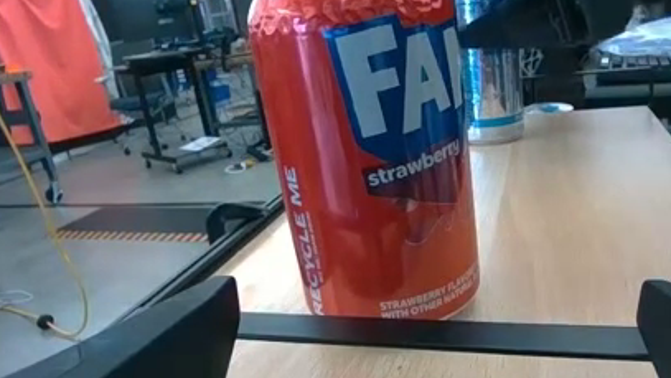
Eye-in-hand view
The spot at pixel (168, 111) has a depth from the camera of 572 cm.
The depth of the spot at pixel (109, 281) is 285 cm.
Between the spot at pixel (335, 12) and the spot at pixel (121, 299), the distance is 273 cm.
